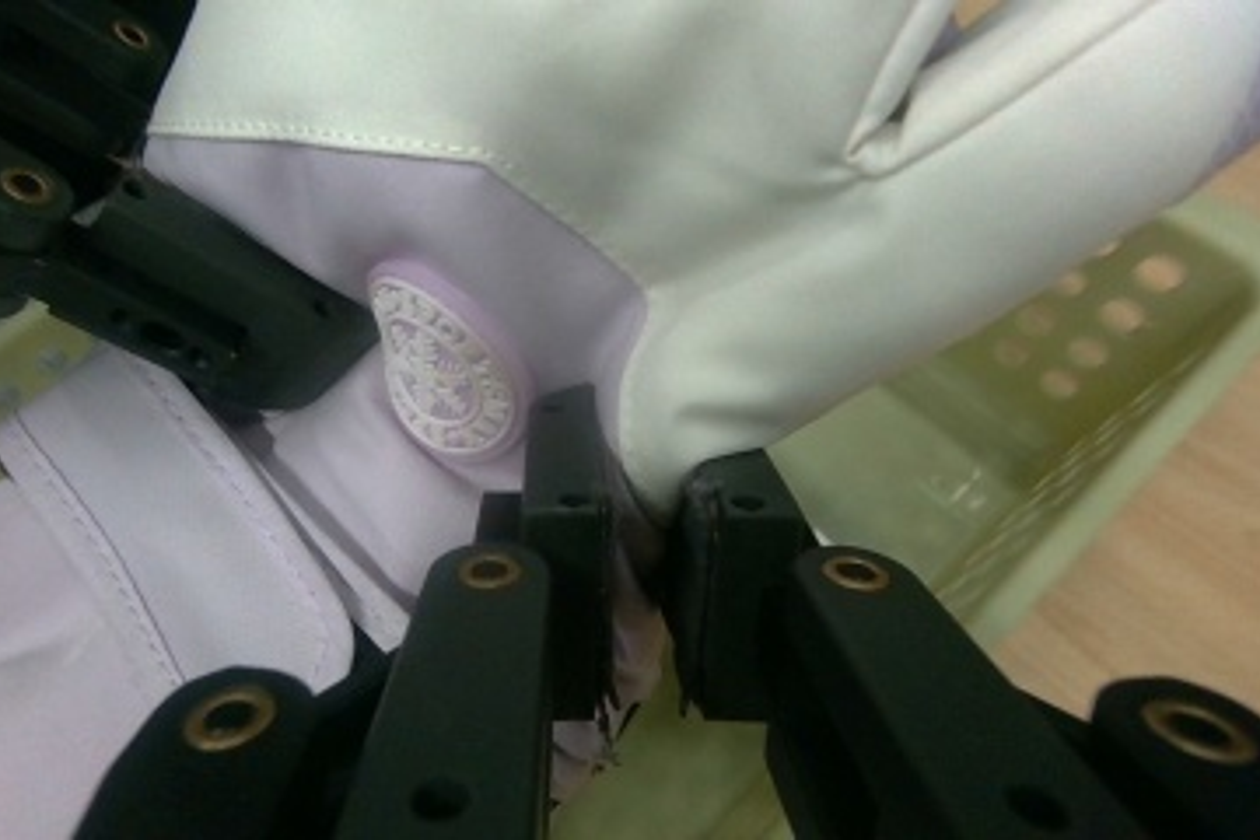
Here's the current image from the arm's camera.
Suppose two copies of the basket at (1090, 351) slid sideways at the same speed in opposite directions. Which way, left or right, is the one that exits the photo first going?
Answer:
Right
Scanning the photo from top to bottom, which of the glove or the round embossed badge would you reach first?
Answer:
The glove
